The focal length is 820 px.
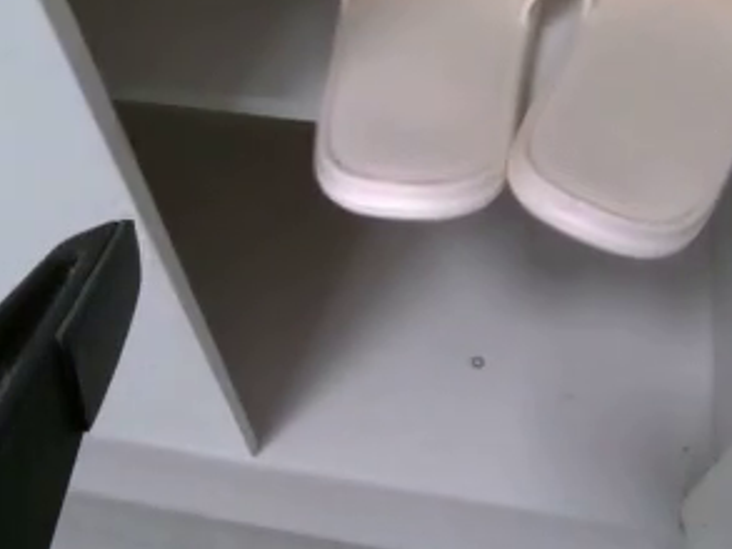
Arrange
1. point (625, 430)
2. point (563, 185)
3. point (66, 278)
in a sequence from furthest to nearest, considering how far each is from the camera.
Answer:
point (625, 430), point (563, 185), point (66, 278)

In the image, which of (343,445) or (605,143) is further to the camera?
(343,445)

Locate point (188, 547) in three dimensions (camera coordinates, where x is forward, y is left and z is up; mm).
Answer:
(608, 134, -205)

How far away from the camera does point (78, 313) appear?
11.8 centimetres

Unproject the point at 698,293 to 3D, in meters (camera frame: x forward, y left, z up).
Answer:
(0.503, -0.208, -0.011)

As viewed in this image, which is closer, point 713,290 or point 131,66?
point 131,66

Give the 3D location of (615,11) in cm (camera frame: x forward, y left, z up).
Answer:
(33.4, -10.3, 11.0)

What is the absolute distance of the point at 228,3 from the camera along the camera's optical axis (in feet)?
1.217

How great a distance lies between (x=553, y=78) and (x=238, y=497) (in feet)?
1.346

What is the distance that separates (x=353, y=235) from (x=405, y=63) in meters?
0.238

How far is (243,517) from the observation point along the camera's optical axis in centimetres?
60.4

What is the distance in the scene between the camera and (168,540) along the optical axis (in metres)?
0.612

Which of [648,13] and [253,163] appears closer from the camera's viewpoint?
[648,13]

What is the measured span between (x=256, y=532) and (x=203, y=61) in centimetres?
38.5

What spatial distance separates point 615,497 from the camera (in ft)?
1.469

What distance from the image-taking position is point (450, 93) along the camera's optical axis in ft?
1.025

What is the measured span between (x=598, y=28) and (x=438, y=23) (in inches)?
2.58

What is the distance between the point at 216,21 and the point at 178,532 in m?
0.405

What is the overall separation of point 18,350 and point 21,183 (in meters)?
0.214

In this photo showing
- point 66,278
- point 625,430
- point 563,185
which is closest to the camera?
point 66,278

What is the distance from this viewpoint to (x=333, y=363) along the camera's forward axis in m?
0.505

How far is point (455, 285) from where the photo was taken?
52.5 cm

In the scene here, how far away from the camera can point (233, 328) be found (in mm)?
522
